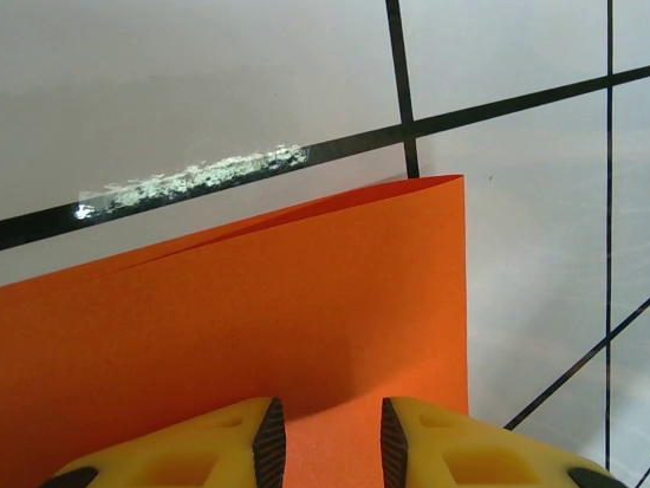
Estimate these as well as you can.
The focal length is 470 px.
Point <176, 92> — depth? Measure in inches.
around 2.9 in
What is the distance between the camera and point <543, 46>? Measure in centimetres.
around 13.3 cm
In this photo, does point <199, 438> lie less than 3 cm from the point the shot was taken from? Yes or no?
no
